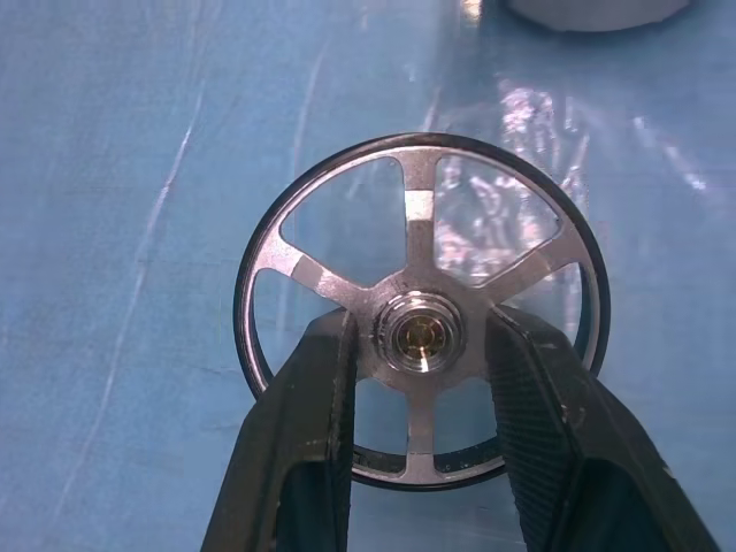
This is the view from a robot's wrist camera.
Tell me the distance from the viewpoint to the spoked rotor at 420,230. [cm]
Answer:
Around 9.5 cm.
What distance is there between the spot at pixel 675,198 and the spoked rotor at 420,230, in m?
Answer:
Around 0.112 m.
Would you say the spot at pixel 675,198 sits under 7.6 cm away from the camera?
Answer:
No.
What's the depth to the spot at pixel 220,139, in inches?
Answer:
Around 8.2 in.
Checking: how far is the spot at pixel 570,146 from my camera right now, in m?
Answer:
Around 0.165 m.
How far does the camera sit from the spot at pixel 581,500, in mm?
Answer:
Around 62 mm.
